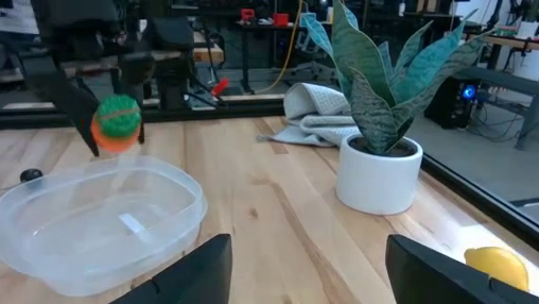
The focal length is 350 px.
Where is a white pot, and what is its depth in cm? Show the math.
Location: (376, 179)
Endpoints: (339, 170), (417, 179)
Size in pixels = √((417 - 339)² + (179 - 170)²) = 79 px
Physical size ≈ 9.3 cm
Depth = focal length · physical size / size in pixels = 350 · 9.3 / 79 = 41.2 cm
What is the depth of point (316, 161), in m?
0.551
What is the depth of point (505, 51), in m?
3.235
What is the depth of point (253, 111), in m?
0.744
